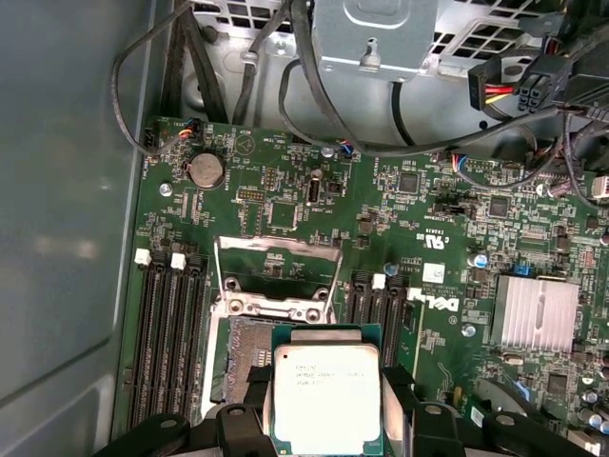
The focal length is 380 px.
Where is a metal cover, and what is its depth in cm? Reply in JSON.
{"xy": [536, 309], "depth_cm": 22.1}
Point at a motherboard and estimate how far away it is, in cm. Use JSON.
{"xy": [481, 283], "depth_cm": 23.3}
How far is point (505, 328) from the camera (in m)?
0.220
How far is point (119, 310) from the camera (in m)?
0.223
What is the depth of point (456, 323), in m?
0.233
